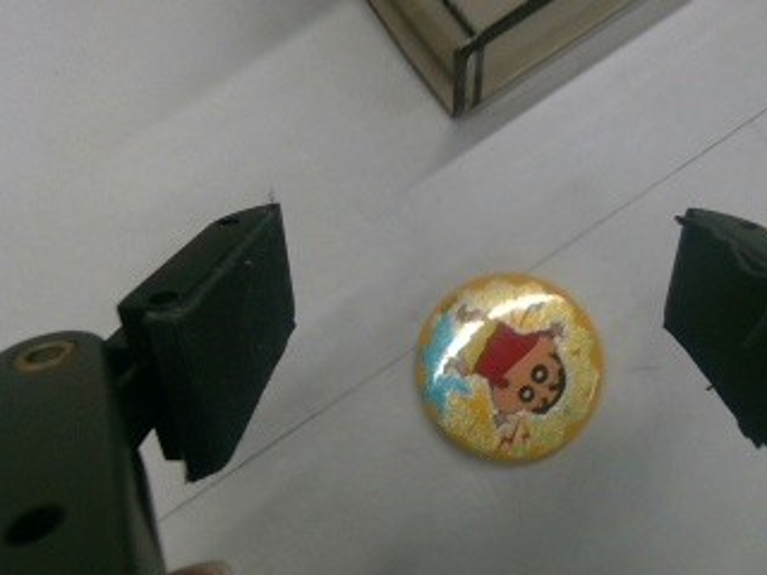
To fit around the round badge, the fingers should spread 43 millimetres.
